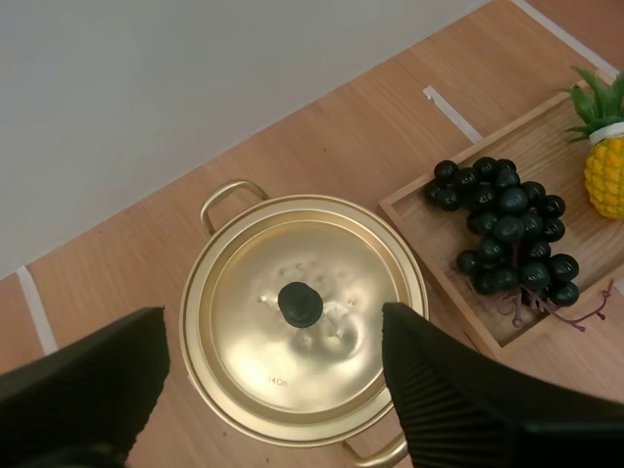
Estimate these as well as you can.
(1) How far is the spot at pixel column 514, row 307 from where the picture was taken in metres? Reply in plain English.
Solution: Looks like 0.311 meters.
(2) How far from the camera would you say the spot at pixel column 134, row 79 is in metres? Reply in plain English.
Solution: It's about 0.286 meters away.
(3) Tell me: the spot at pixel column 584, row 204 or the spot at pixel column 507, row 273, which is nearer the camera? Reply in plain English.
Solution: I'd say the spot at pixel column 507, row 273.
(4) the camera and the spot at pixel column 362, row 30 more than 0.8 meters apart?
Solution: nope
(5) Can you tell how far the spot at pixel column 541, row 37 is from the camera in metres? Reply in plain English.
Solution: Maybe 0.418 meters.
